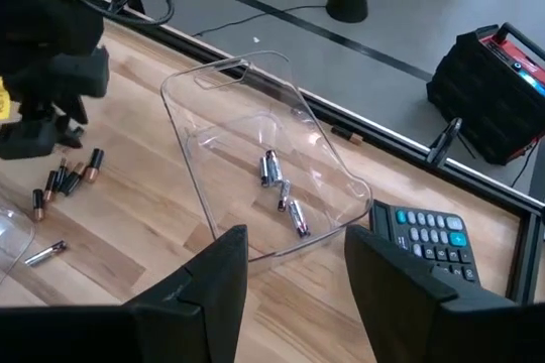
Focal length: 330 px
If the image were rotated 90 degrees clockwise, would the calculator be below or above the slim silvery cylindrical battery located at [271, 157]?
below
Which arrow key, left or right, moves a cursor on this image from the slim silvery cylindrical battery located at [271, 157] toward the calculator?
right
